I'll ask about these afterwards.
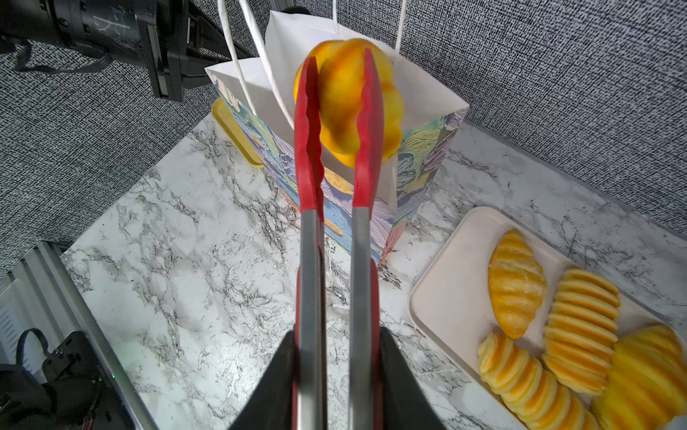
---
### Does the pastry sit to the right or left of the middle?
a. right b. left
a

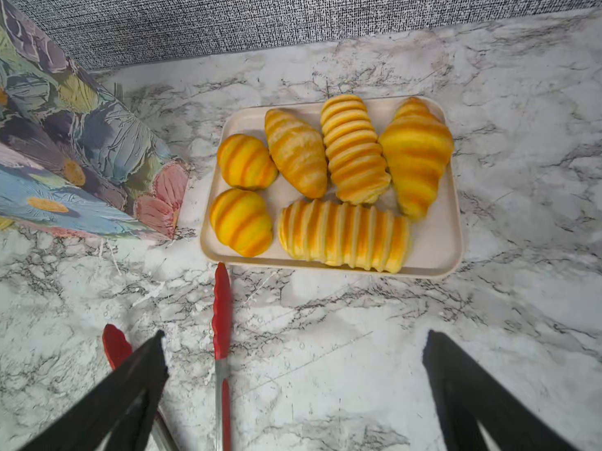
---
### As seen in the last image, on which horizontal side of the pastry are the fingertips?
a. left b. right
a

